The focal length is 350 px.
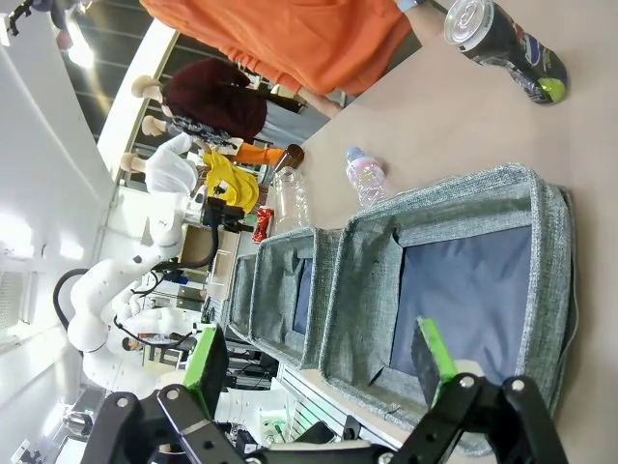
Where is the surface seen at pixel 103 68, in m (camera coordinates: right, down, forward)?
(-3.488, -2.872, 4.707)

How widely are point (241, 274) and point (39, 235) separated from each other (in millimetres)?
2968

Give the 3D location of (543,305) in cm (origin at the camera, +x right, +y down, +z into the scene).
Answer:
(15.6, 4.5, 19.5)

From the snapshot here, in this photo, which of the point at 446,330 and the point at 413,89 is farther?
the point at 413,89

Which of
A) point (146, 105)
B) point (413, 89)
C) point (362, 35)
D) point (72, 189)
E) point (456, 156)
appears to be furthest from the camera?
point (146, 105)

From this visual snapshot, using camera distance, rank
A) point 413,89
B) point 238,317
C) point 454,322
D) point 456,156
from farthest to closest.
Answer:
point 238,317, point 413,89, point 456,156, point 454,322

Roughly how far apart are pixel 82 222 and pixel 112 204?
4.129 feet

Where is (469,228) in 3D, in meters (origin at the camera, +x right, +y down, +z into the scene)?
(0.169, -0.010, 0.345)

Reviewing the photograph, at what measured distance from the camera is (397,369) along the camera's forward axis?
15.99 inches

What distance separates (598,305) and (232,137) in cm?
234.9

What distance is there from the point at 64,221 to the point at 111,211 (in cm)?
196.6

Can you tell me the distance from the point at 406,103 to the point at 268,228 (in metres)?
0.69

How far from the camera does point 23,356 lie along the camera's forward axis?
2439 millimetres

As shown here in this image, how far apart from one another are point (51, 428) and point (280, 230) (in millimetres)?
4251

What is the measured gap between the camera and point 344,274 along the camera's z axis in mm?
456

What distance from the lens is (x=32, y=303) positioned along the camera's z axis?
8.649 feet

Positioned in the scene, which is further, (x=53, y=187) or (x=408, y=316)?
(x=53, y=187)

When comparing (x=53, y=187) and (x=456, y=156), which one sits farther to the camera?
(x=53, y=187)

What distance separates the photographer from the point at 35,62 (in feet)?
5.78

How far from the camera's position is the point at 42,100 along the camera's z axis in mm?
2095

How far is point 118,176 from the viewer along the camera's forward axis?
5.35 m

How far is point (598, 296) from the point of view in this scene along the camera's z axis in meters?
0.20

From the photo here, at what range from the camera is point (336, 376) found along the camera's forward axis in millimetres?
420
